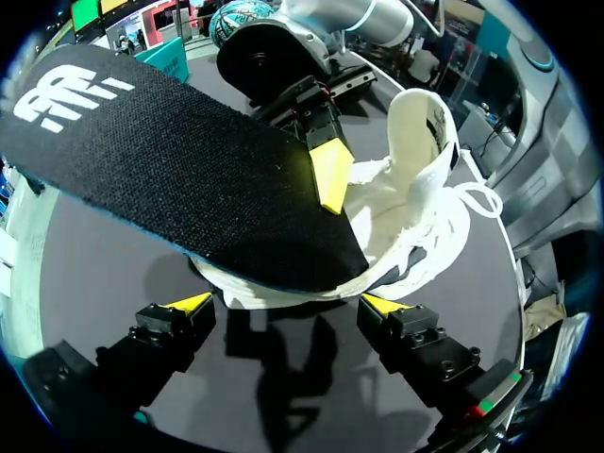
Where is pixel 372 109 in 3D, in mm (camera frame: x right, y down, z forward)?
(154, -235, 334)

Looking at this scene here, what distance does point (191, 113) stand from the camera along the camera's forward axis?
59mm

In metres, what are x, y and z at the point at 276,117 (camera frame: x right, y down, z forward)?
(-0.016, -0.090, 0.148)

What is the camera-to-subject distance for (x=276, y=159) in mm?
89

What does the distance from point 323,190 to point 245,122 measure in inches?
2.04

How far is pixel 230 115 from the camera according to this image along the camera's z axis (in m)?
0.072

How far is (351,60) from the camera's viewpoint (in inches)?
19.84

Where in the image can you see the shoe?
(421,211)

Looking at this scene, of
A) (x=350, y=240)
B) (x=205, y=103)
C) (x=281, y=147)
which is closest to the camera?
(x=205, y=103)

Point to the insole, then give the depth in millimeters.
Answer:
(169, 161), 54 millimeters

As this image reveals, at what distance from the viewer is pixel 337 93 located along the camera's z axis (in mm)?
130

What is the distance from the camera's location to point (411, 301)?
180 millimetres

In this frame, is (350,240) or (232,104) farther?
(232,104)

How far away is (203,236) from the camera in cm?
6.0

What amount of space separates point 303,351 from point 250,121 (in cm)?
18.1

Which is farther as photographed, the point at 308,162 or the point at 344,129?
the point at 344,129

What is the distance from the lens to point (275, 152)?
8.8 centimetres

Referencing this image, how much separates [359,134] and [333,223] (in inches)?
9.65

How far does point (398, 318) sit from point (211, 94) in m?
0.471
